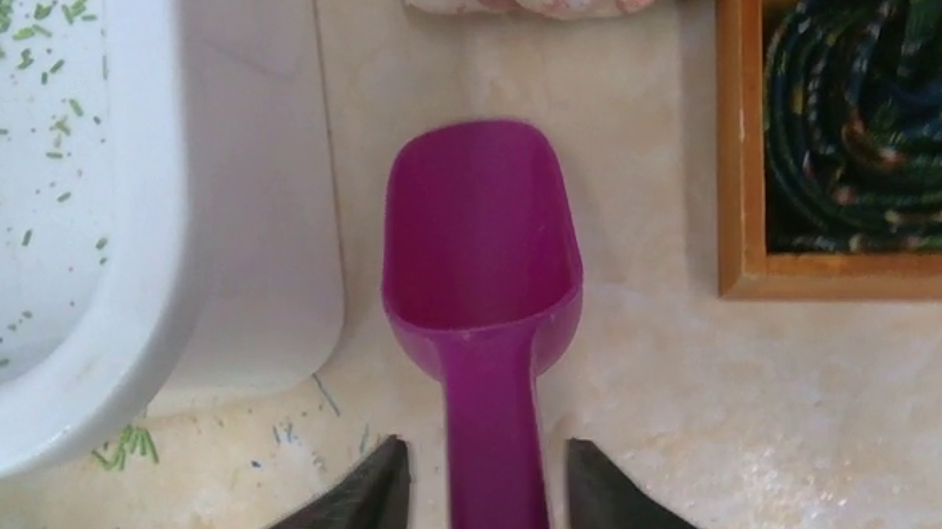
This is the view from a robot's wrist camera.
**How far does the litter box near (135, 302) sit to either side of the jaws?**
left 2.3in

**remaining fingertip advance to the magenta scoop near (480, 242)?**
approximately 2.9in

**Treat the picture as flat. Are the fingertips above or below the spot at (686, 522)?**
above

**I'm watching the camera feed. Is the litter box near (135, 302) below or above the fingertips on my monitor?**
above

